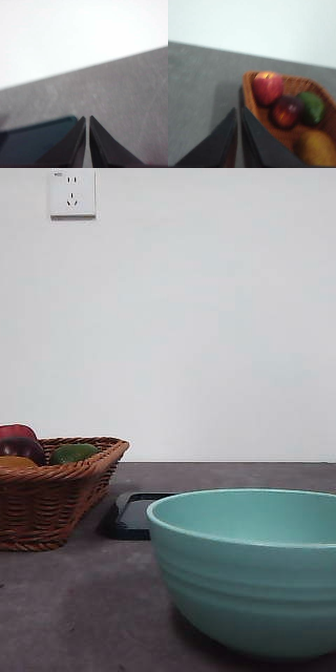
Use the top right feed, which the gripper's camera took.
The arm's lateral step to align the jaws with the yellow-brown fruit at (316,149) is 11 centimeters to the right.
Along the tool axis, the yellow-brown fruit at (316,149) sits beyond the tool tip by 11 centimeters.
